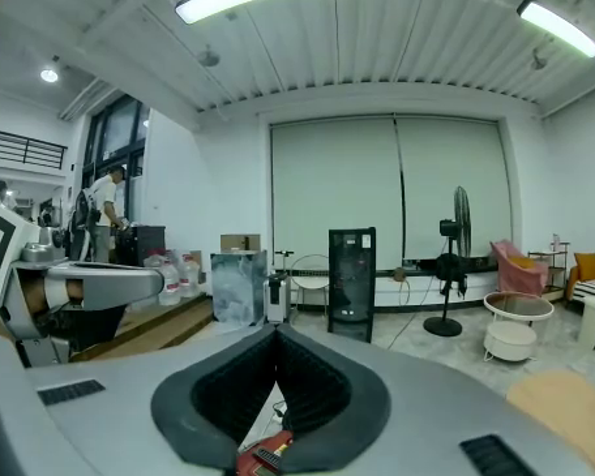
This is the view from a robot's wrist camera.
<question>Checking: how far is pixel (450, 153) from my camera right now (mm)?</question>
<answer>2301 mm.</answer>
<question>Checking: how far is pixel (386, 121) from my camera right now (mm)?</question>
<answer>2445 mm.</answer>
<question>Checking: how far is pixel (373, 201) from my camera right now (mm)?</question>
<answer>2555 mm.</answer>
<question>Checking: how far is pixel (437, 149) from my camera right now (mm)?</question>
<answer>2338 mm.</answer>
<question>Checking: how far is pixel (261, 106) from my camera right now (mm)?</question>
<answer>2416 mm.</answer>
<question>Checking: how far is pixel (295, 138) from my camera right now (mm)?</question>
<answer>2662 mm.</answer>
